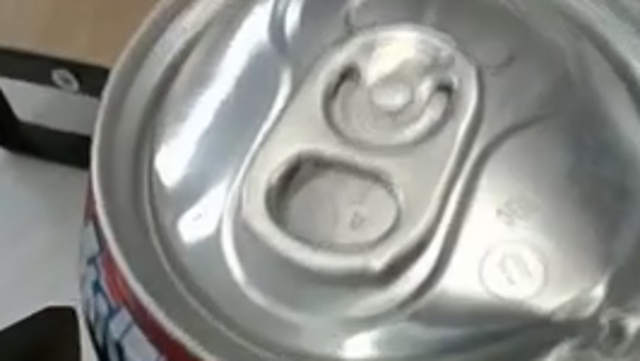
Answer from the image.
Query: Tell me the distance from the viewpoint to the orange Fanta can at x=407, y=253. Tell me briefly.
Result: About 2.5 inches from the camera.
Query: What's the z-distance of the surface at x=381, y=287 from the camera? Answer in a sentence.
Result: The camera is 2.5 inches from the surface at x=381, y=287.
Query: Give me the range from the camera to the surface at x=155, y=97. Answer in a sentence.
Result: It's roughly 2.9 inches from the lens.
